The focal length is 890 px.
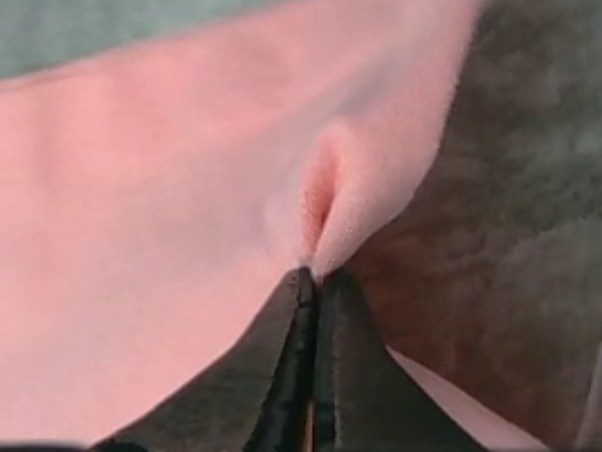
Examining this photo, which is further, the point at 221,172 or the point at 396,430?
the point at 221,172

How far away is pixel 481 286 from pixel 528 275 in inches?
0.43

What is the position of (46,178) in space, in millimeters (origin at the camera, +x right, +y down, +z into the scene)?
(-67, -13, 236)

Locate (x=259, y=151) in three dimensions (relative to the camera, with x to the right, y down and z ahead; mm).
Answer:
(-9, -17, 204)

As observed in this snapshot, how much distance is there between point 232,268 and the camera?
0.214 m

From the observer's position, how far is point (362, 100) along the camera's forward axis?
0.575 ft

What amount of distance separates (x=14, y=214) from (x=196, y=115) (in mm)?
66

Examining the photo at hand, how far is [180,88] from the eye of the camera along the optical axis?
0.694 ft

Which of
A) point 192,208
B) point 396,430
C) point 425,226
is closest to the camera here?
point 396,430

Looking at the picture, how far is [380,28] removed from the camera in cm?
18.6

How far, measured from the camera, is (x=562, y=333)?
7.34 inches

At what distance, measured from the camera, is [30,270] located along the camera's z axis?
0.808 ft

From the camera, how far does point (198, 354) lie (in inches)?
8.83

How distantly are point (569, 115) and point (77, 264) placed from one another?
0.133 metres

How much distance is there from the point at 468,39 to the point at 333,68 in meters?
0.031

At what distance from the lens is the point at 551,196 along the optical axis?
180 mm

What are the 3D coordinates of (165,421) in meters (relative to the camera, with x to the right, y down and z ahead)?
(-0.013, 0.019, 0.086)

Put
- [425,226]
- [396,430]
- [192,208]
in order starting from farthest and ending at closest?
[192,208] > [425,226] > [396,430]

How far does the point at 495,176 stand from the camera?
18.4cm

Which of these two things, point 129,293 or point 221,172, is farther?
point 129,293

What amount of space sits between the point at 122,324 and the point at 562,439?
0.374 feet

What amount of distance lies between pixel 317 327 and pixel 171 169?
109 mm
